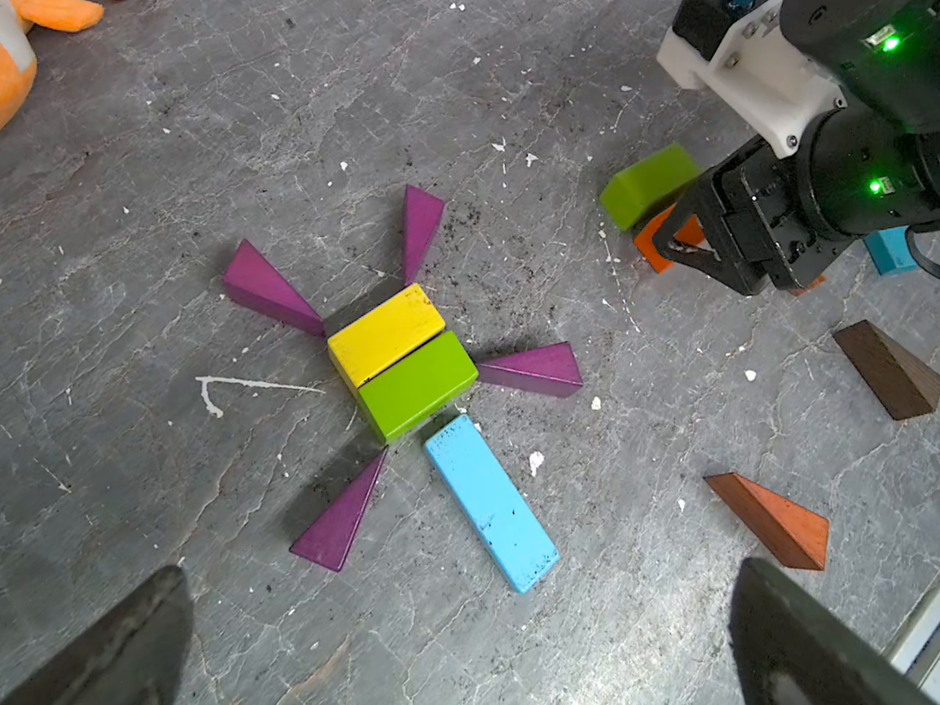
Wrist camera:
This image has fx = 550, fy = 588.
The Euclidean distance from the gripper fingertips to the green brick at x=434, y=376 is 7.8 inches.
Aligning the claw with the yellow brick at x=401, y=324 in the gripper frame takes 1.3 inches to the left and 2.4 inches down.
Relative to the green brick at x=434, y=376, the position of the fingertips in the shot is lower.
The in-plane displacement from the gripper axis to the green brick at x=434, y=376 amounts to 0.6 inches to the left and 3.2 inches down.
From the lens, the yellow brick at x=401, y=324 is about 11.8 inches away.
